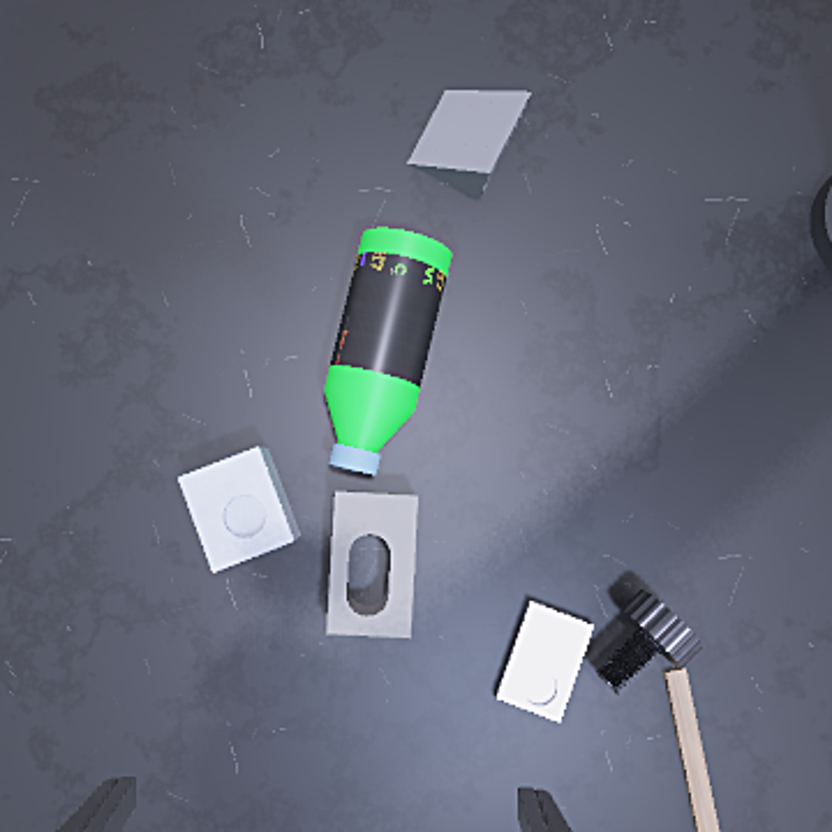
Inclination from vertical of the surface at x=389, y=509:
90°
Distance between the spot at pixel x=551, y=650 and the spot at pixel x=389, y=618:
0.110 m
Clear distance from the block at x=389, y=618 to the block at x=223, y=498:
0.022 m
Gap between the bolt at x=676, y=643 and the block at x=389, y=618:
0.117 m
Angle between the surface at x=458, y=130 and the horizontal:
39°
